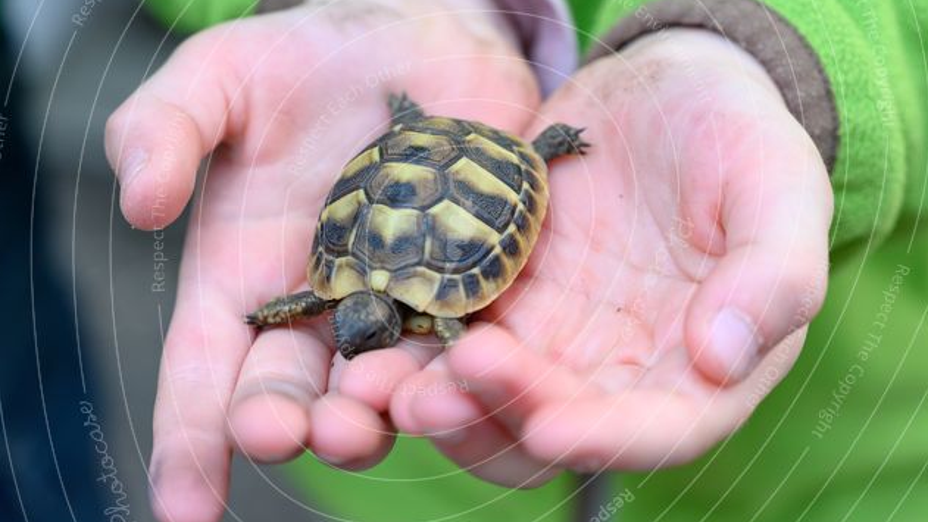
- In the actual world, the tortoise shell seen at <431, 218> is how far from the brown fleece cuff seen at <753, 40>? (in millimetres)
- 75 millimetres
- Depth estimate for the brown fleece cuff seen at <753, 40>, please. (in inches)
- 8.9 inches
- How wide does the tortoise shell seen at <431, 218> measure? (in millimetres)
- 54 millimetres
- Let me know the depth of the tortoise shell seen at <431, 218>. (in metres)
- 0.235 metres
